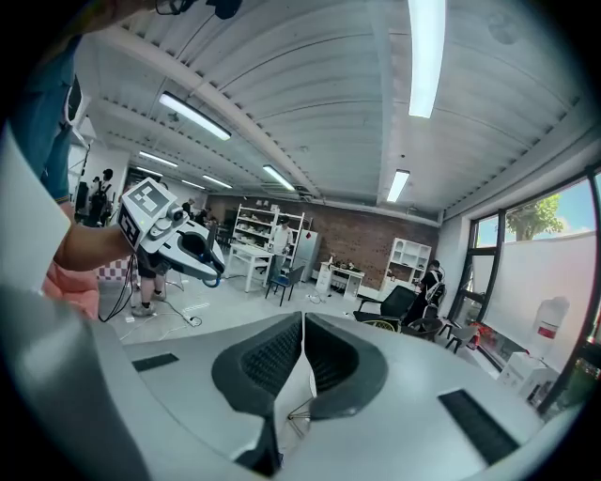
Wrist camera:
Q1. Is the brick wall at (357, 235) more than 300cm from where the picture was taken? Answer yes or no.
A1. Yes.

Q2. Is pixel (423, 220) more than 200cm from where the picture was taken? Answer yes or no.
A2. Yes.

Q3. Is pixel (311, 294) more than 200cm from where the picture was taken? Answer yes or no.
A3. Yes.

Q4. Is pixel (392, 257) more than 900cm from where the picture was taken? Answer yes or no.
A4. No.

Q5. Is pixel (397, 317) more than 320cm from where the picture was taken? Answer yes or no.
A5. No.

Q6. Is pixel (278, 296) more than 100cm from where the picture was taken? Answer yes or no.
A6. Yes.

